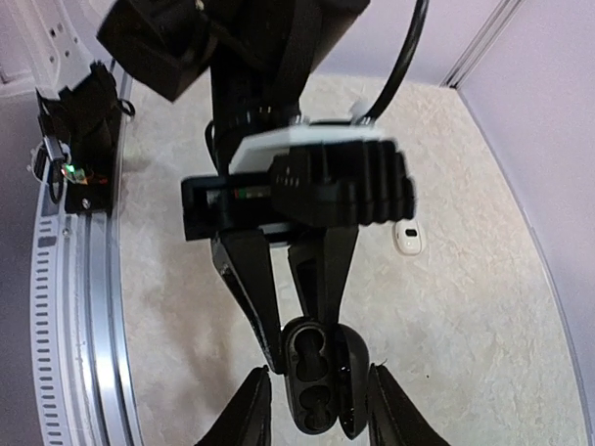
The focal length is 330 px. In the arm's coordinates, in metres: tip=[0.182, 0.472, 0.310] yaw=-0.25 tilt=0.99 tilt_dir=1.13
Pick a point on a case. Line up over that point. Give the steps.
Case: at (314, 381)
Where the gripper would land: (283, 383)
Offset right in the picture ≈ 0.015 m
Offset up in the picture ≈ 0.001 m
Picture right, in the arm's axes = (cos(yaw), sin(yaw)) = (cos(-0.25), sin(-0.25)) = (0.969, -0.247)
Picture up, in the arm's axes = (-sin(yaw), cos(yaw)) = (0.247, 0.969)
Move = offset right × picture right + offset up × picture up = 0.015 × (0.969, -0.247) + 0.001 × (0.247, 0.969) = (0.015, -0.003) m
New position = tip + move = (0.182, 0.472) + (0.015, -0.003) = (0.197, 0.469) m
Length of the move = √(0.015² + (-0.003)²) = 0.015 m
Already lined up (within 0.02 m)? 0.015 < 0.02, so yes
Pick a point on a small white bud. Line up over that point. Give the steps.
Small white bud: at (409, 238)
Where the gripper would land: (283, 383)
Offset right in the picture ≈ 0.211 m
Offset up in the picture ≈ 0.194 m
Picture right, in the arm's axes = (cos(yaw), sin(yaw)) = (cos(-0.25), sin(-0.25)) = (0.969, -0.247)
Picture up, in the arm's axes = (-sin(yaw), cos(yaw)) = (0.247, 0.969)
Move = offset right × picture right + offset up × picture up = 0.211 × (0.969, -0.247) + 0.194 × (0.247, 0.969) = (0.252, 0.136) m
New position = tip + move = (0.182, 0.472) + (0.252, 0.136) = (0.434, 0.608) m
Length of the move = √(0.252² + 0.136²) = 0.286 m
Already lined up (within 0.02 m)? 0.286 ≥ 0.02, so no
